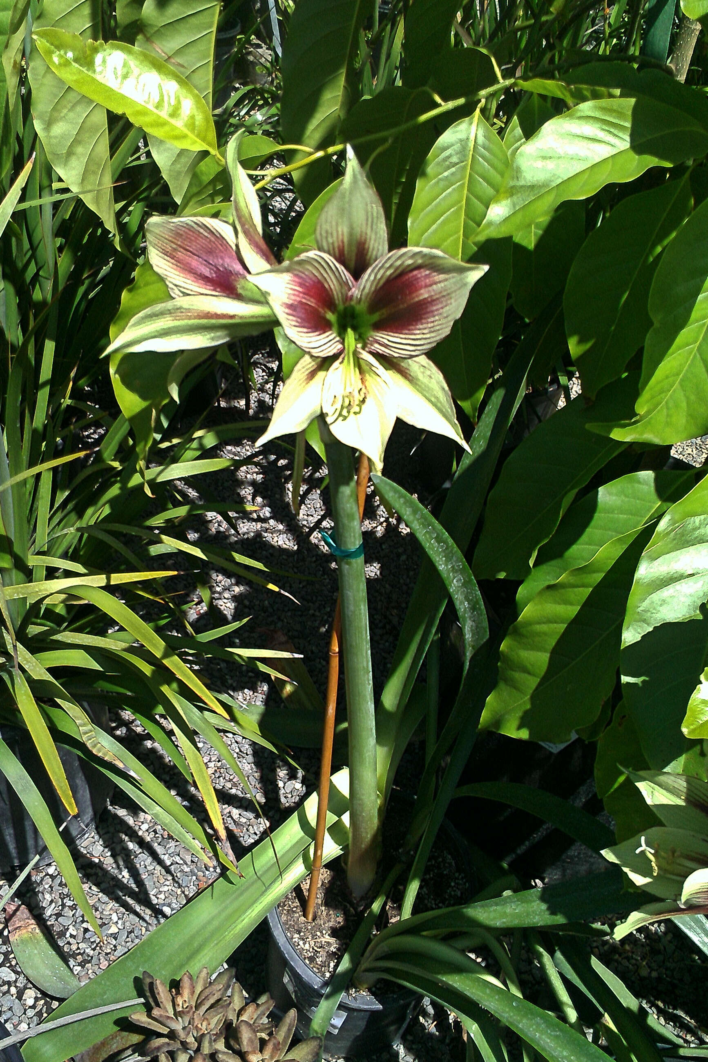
Operator: Can you estimate how long the black plastic nursery pot at <354, 1008> is?
Robot: In the real world, the longest dimension of the black plastic nursery pot at <354, 1008> is about 8.9 inches.
Operator: The black plastic nursery pot at <354, 1008> — how wide is it in reality?
Robot: Edge to edge, the black plastic nursery pot at <354, 1008> spans 6.3 inches.
Operator: Which one is less deep in the scene, the hippeastrum papilio flower at <366, 324> or the black plastic nursery pot at <354, 1008>?
Robot: The hippeastrum papilio flower at <366, 324> and the black plastic nursery pot at <354, 1008> differ in depth, and the closer of them is the hippeastrum papilio flower.
